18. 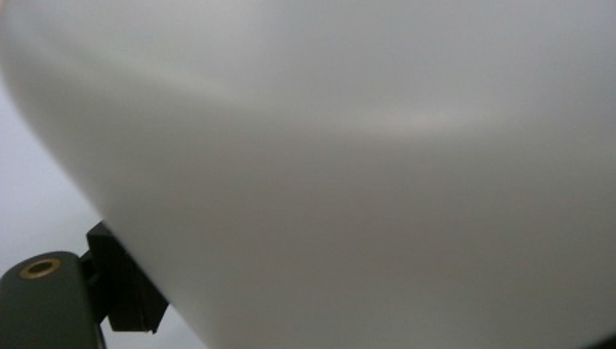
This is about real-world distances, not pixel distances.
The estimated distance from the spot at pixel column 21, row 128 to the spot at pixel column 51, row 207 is 2.7 in.
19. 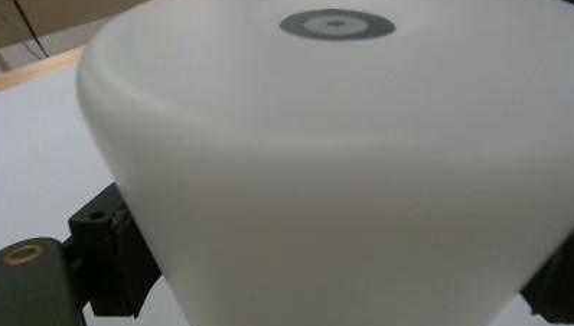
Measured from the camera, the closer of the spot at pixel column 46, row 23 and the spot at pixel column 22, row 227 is the spot at pixel column 22, row 227.
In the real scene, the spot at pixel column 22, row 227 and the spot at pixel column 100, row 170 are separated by 2.0 in, point to point.
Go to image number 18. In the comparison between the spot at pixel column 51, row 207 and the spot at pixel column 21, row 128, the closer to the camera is the spot at pixel column 51, row 207.
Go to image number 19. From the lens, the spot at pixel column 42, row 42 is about 49.4 in away.
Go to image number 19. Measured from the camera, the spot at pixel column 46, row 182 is 7.8 in away.
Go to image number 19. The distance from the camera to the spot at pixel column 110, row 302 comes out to 3.0 in.
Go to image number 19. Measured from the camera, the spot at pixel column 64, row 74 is 11.9 in away.
